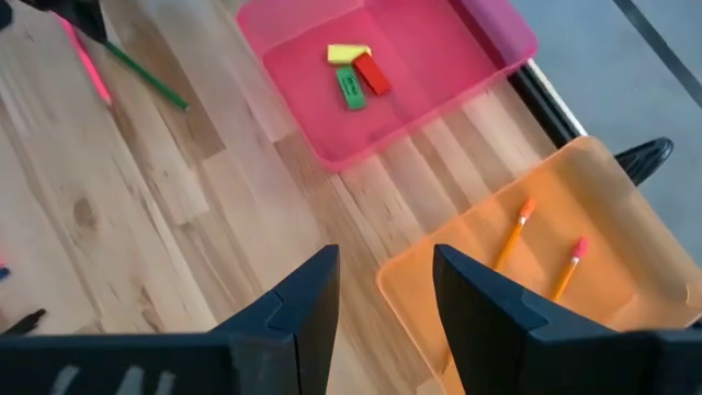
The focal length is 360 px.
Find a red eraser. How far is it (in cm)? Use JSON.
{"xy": [364, 64], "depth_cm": 39.6}
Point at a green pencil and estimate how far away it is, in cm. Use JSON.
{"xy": [129, 64], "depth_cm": 38.9}
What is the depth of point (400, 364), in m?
0.346
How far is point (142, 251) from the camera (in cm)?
35.0
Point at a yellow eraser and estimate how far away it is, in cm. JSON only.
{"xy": [342, 53], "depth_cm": 40.1}
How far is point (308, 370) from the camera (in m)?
0.065
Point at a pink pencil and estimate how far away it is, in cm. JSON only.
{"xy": [91, 69], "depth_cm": 38.3}
